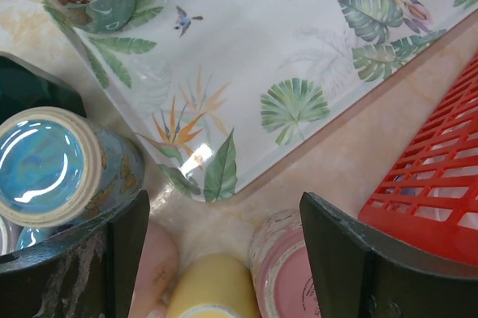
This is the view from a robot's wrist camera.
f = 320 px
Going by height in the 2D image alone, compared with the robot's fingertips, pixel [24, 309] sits lower.
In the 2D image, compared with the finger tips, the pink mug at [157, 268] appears lower.
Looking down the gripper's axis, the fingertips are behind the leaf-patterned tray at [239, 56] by 0.21m.
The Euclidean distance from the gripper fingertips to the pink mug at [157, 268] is 0.13m.
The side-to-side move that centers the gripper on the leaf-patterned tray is 0.01m to the right.
